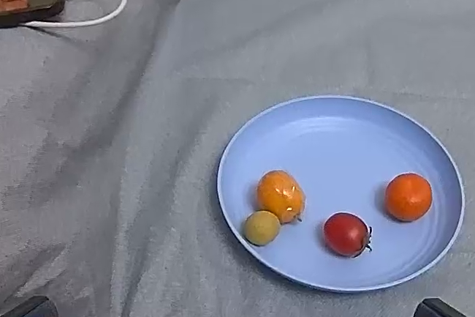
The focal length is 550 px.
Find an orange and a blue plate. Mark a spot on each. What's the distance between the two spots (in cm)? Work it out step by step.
Orange: pixel (407, 195), depth ≈ 39.9 cm
Blue plate: pixel (342, 146), depth ≈ 45.8 cm
Offset across the image ≈ 5.6 cm
Depth offset = 45.8 − 39.9 = 5.9 cm
Straight-line distance = √(offset across the image² + depth offset²) = √(5.6² + 5.9²) = 8.1 cm
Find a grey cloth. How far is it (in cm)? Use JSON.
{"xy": [5, 165], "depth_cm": 30.0}
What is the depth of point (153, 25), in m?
0.497
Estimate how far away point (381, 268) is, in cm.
38.3
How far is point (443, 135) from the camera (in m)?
0.478
